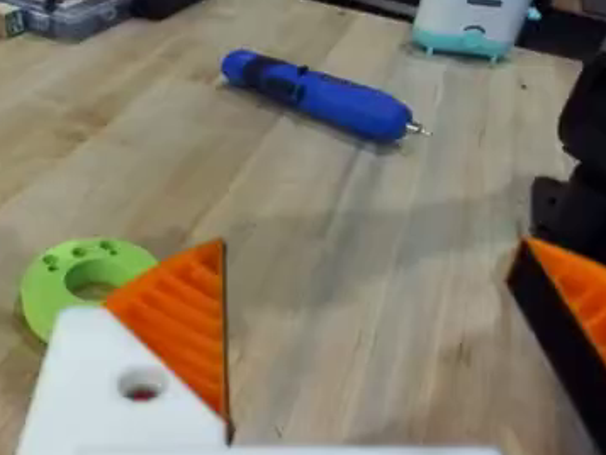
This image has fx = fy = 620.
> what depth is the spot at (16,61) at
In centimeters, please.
about 62 centimeters
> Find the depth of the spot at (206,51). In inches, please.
about 29 inches
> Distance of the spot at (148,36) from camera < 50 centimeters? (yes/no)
no
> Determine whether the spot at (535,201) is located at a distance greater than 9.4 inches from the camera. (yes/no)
yes
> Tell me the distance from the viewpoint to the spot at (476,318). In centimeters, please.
about 43 centimeters
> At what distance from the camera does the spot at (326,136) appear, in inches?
about 24 inches
